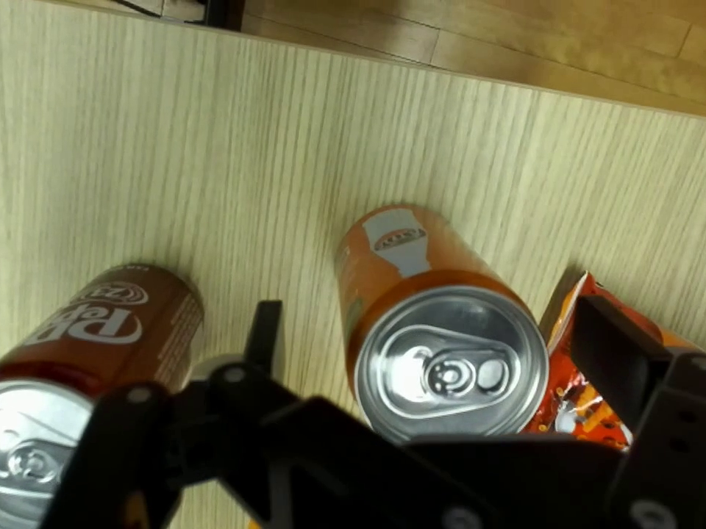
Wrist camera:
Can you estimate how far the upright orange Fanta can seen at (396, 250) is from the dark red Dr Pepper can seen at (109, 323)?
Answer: Around 0.100 m.
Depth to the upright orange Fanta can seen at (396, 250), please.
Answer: Around 0.175 m.
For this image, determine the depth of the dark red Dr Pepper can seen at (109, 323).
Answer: Around 0.180 m.
